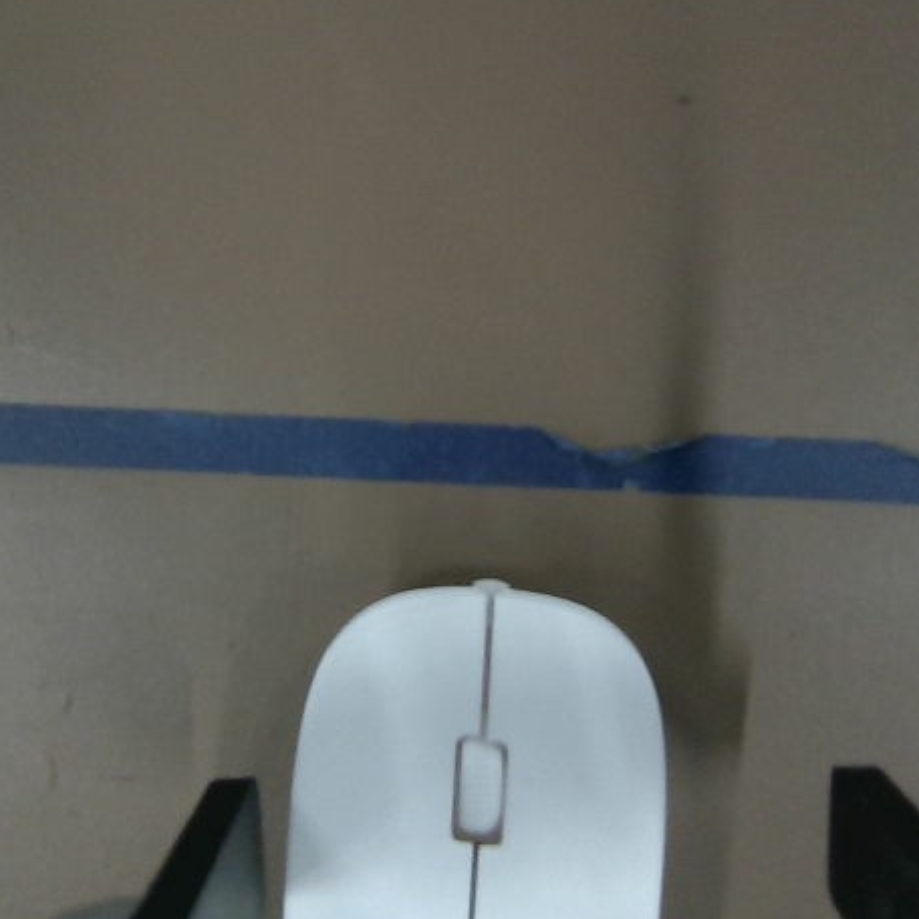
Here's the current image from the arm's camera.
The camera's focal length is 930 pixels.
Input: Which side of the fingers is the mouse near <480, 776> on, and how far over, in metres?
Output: 0.010m to the left
